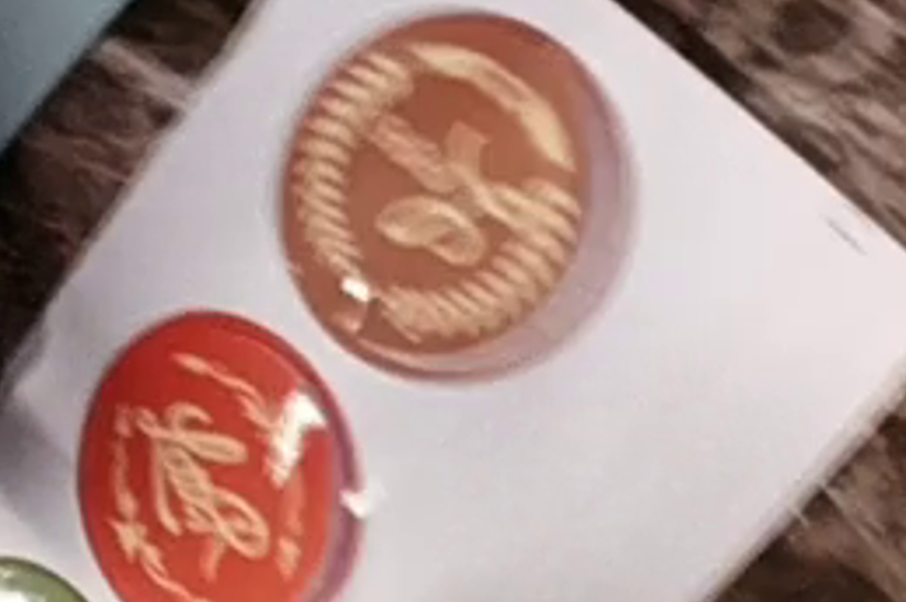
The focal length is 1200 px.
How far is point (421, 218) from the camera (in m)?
0.108
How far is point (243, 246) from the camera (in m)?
0.112
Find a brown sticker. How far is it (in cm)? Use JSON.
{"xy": [453, 166], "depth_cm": 10.8}
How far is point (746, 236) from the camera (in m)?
0.101
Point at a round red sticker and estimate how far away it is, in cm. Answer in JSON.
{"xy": [218, 463], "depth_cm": 10.9}
